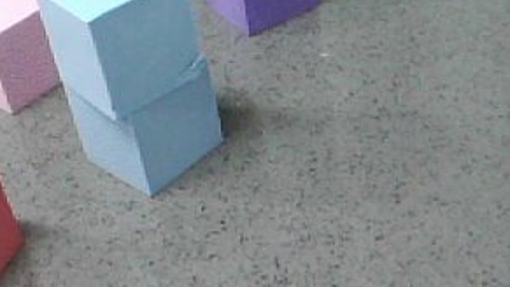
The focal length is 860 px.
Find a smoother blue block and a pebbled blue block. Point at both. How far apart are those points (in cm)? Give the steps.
Smoother blue block: pixel (120, 25), depth ≈ 42.8 cm
Pebbled blue block: pixel (151, 146), depth ≈ 47.4 cm
Gap across the image ≈ 6.3 cm
Depth gap = 47.4 − 42.8 = 4.6 cm
Distance = √(gap across the image² + depth gap²) = √(6.3² + 4.6²) = 7.8 cm
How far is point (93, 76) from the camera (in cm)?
44.3
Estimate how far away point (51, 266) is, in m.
0.459
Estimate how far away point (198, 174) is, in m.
0.499
